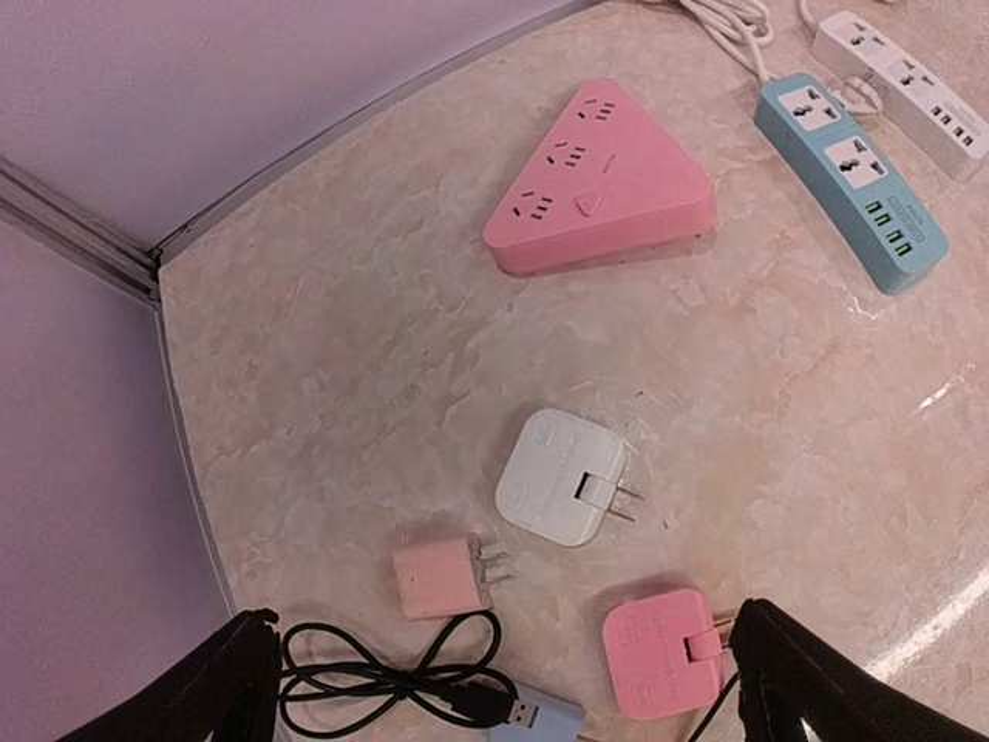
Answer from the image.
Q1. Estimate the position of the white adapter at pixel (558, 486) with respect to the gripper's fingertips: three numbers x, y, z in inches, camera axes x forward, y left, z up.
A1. (7.2, -1.2, -0.3)

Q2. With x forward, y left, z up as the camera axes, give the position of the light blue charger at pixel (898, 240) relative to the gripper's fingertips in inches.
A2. (6.2, -9.1, 5.0)

